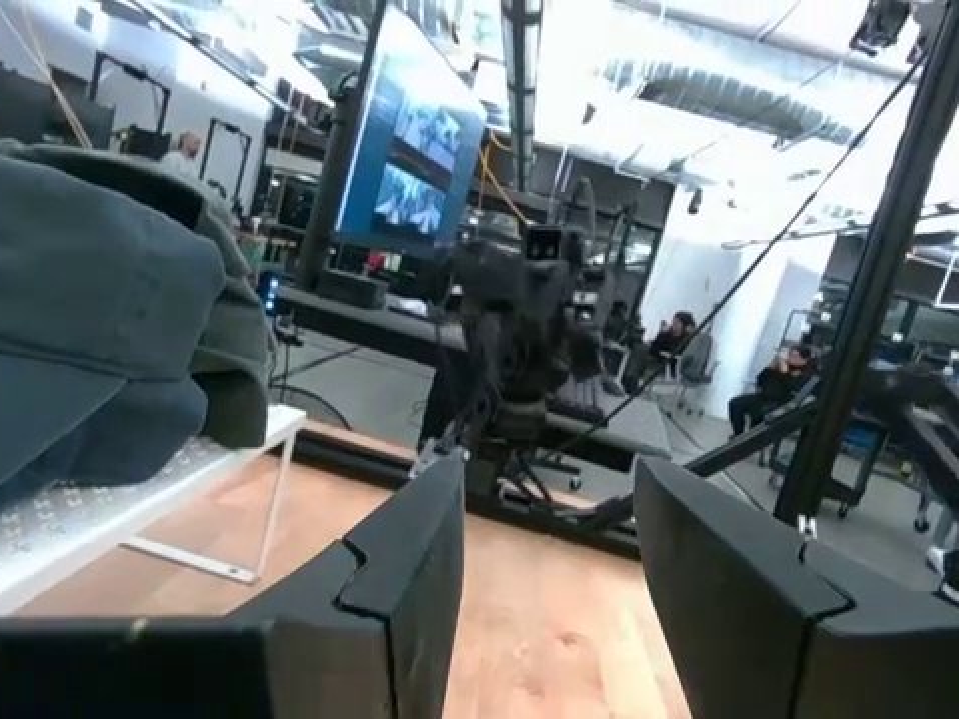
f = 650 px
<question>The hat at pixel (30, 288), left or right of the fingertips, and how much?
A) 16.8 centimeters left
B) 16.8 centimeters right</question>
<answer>A</answer>
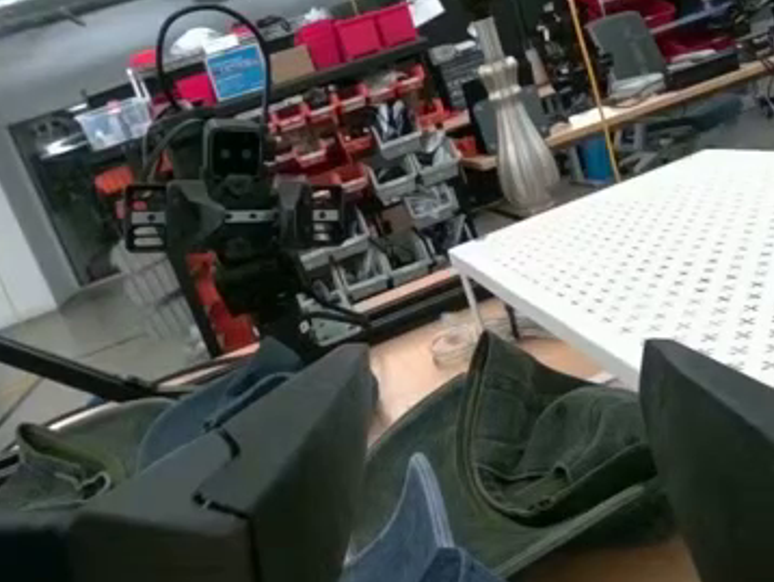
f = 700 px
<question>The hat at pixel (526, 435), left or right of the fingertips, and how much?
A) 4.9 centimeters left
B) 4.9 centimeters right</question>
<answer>B</answer>
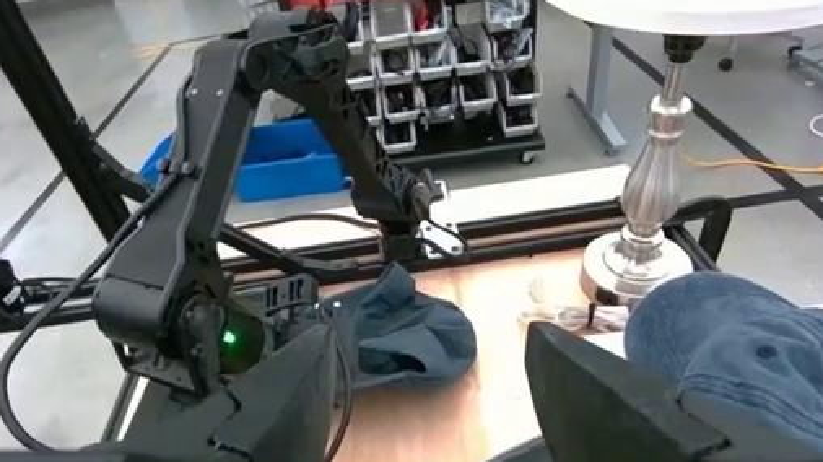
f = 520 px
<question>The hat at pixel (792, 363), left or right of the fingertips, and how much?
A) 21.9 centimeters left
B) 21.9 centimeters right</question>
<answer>B</answer>
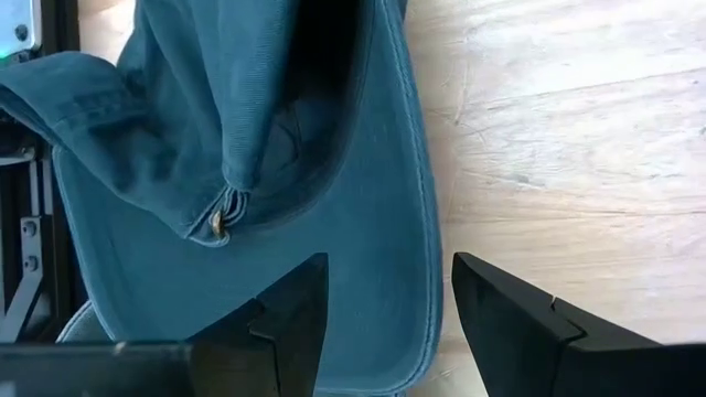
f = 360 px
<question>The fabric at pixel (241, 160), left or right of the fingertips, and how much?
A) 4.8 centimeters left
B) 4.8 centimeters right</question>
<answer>A</answer>
